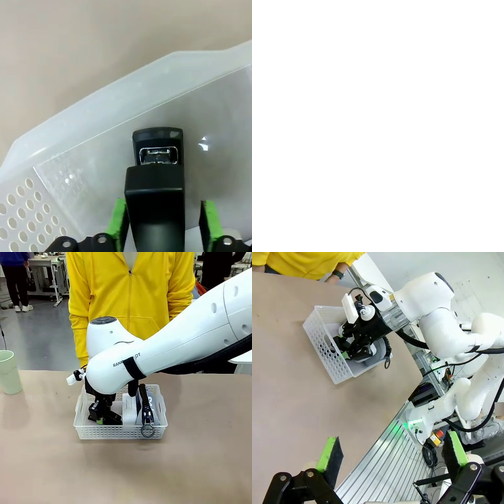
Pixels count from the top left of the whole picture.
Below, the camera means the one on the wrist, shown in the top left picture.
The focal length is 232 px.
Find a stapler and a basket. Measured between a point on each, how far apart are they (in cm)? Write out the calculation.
Stapler: pixel (156, 195), depth ≈ 10.6 cm
Basket: pixel (138, 86), depth ≈ 15.0 cm
Offset in the image plane ≈ 6.3 cm
Depth offset = 15.0 − 10.6 = 4.4 cm
Total distance = √(offset in the image plane² + depth offset²) = √(6.3² + 4.4²) = 7.7 cm
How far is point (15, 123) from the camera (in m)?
0.165
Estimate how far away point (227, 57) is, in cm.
14.0
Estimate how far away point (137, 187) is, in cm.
10.7
